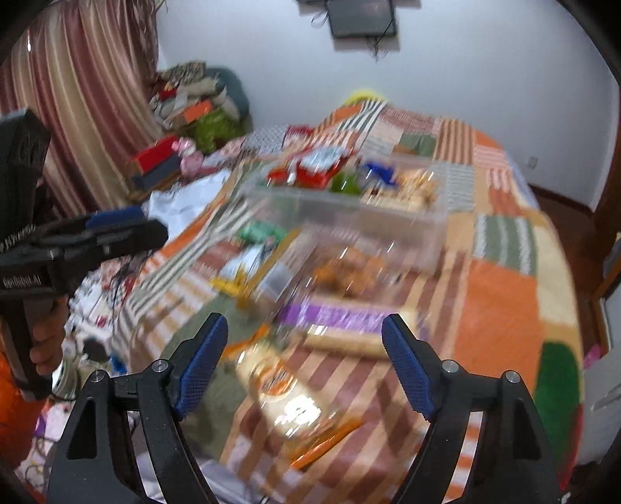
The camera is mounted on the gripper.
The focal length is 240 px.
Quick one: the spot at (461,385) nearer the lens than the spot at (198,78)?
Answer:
Yes
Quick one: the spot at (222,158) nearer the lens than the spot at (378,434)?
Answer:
No
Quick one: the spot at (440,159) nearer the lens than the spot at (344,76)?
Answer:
Yes
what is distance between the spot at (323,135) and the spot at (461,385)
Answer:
688 millimeters
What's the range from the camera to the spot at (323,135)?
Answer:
625 millimeters
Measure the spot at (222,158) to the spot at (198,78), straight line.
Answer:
992 millimeters
